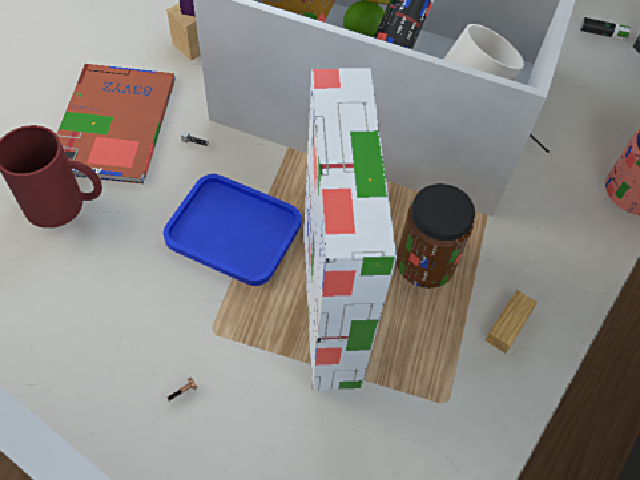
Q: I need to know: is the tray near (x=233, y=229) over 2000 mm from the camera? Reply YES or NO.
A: NO
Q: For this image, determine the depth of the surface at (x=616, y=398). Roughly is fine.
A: about 1512 mm
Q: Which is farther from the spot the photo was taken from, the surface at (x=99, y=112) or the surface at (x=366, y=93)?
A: the surface at (x=99, y=112)
